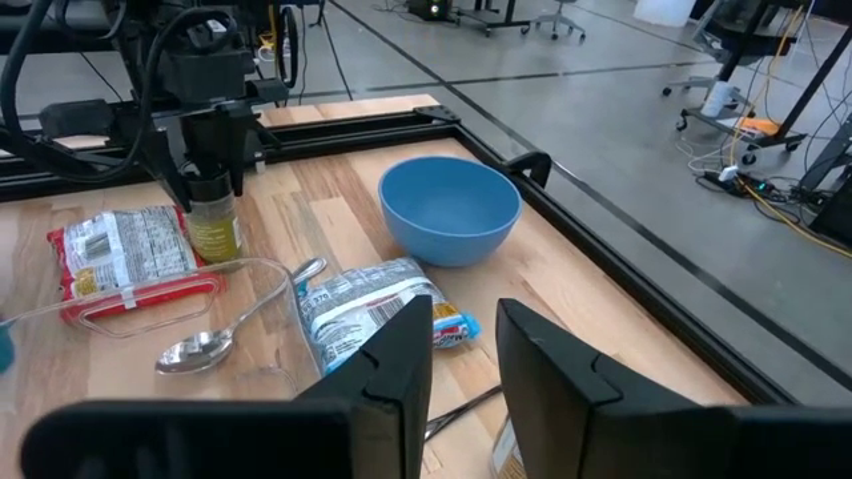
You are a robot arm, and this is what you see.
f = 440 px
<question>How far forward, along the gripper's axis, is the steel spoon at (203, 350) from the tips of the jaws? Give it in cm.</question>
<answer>19.5</answer>
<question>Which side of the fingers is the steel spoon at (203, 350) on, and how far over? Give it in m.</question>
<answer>left 0.189</answer>
